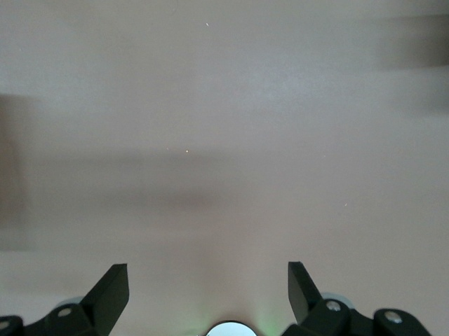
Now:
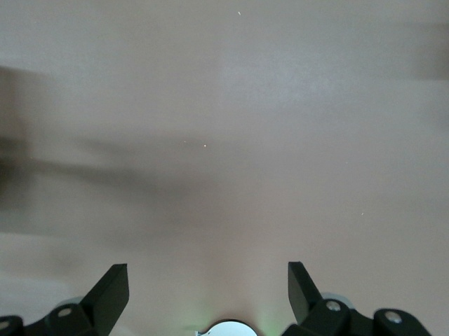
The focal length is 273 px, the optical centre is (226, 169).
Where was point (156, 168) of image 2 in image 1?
[143, 176]
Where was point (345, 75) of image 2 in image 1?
[313, 72]
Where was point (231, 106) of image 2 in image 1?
[209, 111]
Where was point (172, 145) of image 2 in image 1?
[156, 153]
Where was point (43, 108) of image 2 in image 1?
[32, 128]
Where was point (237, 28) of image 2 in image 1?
[207, 38]
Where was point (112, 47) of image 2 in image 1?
[92, 66]
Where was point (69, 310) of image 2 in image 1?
on the gripper
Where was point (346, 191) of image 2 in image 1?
[327, 183]
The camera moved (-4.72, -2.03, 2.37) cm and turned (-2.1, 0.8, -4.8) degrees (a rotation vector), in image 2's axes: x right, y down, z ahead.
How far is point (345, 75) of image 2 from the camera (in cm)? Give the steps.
Match in image 1: (313, 72)
Lens distortion: small
With the camera's turn undone = (313, 72) rotated by (2.1, -0.8, 4.8) degrees = (318, 69)
Disparity in x = 318 - 345 = -27 px
Pixels from centre = 318 - 226 = 92 px
Depth = (focal length * move right - pixels from centre * move ahead) / disparity = (273 * (-4.72) - 92 * 2.37) / (-27) = (-1288.56 - 218.04) / (-27) = -1506.6 / (-27) = 55.8 cm
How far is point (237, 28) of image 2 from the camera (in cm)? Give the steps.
Match in image 1: (207, 38)
Lens distortion: small
With the camera's turn undone = (207, 38) rotated by (2.1, -0.8, 4.8) degrees = (214, 24)
Disparity in x = 214 - 237 = -23 px
Pixels from centre = 214 - 226 = -12 px
Depth = (focal length * move right - pixels from centre * move ahead) / disparity = (273 * (-4.72) - (-12) * 2.37) / (-23) = (-1288.56 - (-28.44)) / (-23) = -1260.12 / (-23) = 54.8 cm
